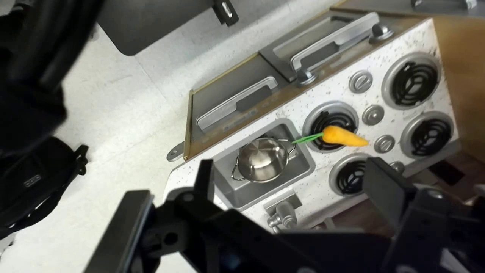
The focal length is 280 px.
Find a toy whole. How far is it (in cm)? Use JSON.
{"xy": [342, 137], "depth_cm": 62.8}
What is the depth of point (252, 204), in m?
0.740
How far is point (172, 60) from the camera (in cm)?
116.0
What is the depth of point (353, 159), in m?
0.708
